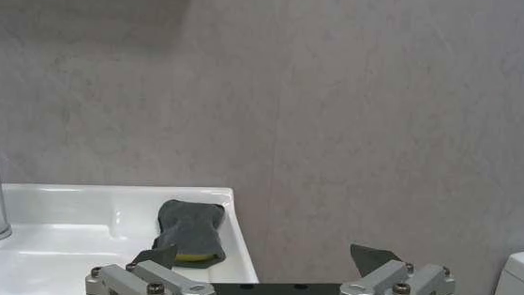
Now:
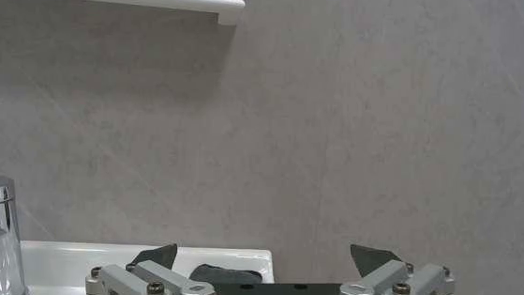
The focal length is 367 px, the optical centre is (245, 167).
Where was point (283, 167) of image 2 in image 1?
[241, 112]
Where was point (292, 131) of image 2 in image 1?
[249, 79]
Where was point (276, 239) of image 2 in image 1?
[236, 177]
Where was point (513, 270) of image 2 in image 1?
[443, 202]
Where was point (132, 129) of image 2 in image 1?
[101, 77]
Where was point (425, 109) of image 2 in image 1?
[365, 59]
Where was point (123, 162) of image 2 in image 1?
[94, 108]
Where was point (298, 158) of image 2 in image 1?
[254, 104]
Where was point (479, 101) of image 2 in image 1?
[413, 52]
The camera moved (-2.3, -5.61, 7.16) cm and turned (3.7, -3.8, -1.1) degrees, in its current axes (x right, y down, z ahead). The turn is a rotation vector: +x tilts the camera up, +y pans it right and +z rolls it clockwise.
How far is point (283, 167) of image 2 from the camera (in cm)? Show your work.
In image 1: (241, 112)
Lens distortion: small
Corrected for the turn = (241, 112) rotated by (-3.7, 3.8, 1.1) degrees = (266, 136)
Disparity in y = 136 - 167 = -31 px
Pixels from centre = 136 - 167 = -31 px
Depth = (focal length * move down - pixels from centre * move ahead) / disparity = (367 * (-5.61) - (-31) * 7.16) / (-31) = (-2058.87 - (-221.96)) / (-31) = -1836.91 / (-31) = 59.3 cm
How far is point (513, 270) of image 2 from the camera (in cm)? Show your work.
In image 1: (443, 202)
Lens distortion: small
Corrected for the turn = (443, 202) rotated by (-3.7, 3.8, 1.1) degrees = (477, 232)
Disparity in y = 232 - 270 = -38 px
Pixels from centre = 232 - 167 = 65 px
Depth = (focal length * move down - pixels from centre * move ahead) / disparity = (367 * (-5.61) - 65 * 7.16) / (-38) = (-2058.87 - 465.4) / (-38) = -2524.27 / (-38) = 66.4 cm
